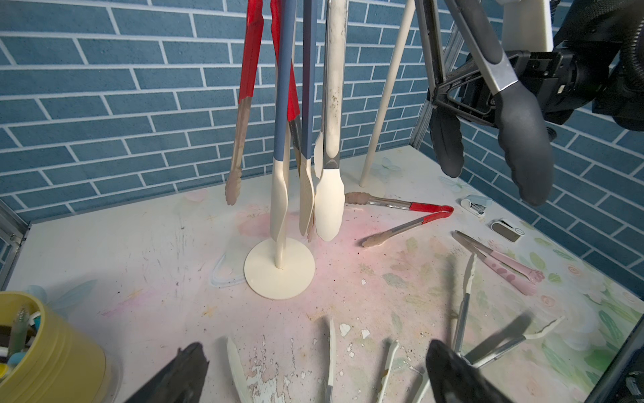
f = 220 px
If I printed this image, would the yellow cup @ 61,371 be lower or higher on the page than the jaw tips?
lower
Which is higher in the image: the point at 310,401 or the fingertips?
the fingertips
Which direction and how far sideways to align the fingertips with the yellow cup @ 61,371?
left 247 millimeters
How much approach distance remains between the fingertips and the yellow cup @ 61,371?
approx. 68 millimeters
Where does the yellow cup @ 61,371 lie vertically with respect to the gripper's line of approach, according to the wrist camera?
down 136 millimeters
